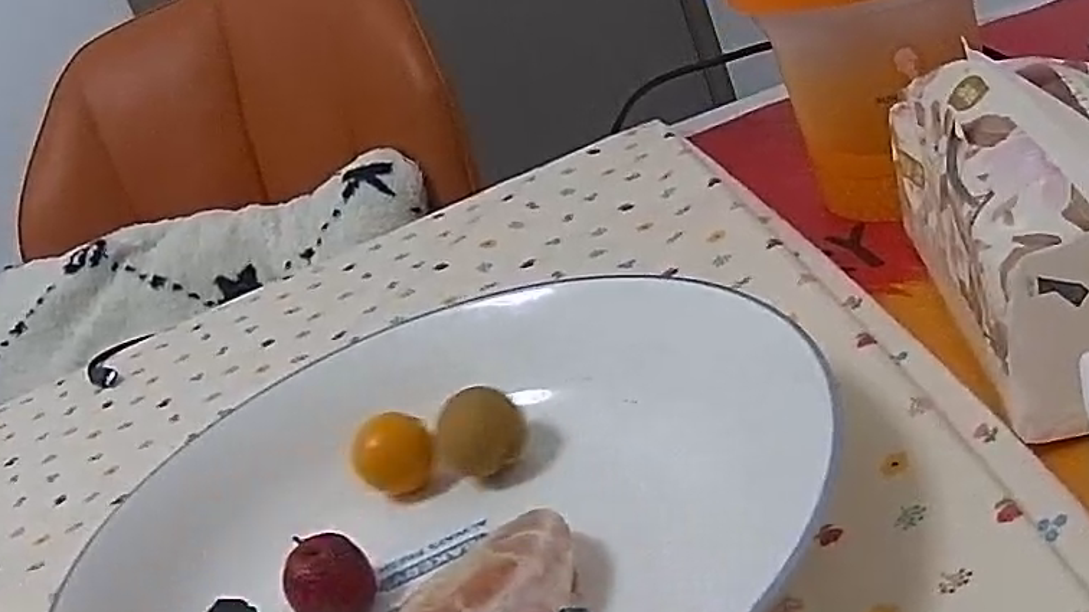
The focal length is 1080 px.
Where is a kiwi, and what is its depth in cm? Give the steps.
Position in the image: (480, 429)
Endpoints: (481, 386), (481, 481)
Apparent size = 481 - 386 = 95 px
Physical size: about 2.5 cm
Depth = focal length * physical size / apparent size = 1080 * 2.5 / 95 = 28.4 cm
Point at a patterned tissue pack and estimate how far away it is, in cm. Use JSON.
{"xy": [1073, 239], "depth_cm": 19.9}
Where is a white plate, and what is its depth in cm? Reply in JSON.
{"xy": [656, 297], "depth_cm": 28.6}
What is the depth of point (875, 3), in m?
0.305
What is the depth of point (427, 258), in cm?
49.1
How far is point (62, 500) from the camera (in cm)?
41.7
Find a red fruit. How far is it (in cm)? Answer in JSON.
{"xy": [327, 578], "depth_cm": 26.1}
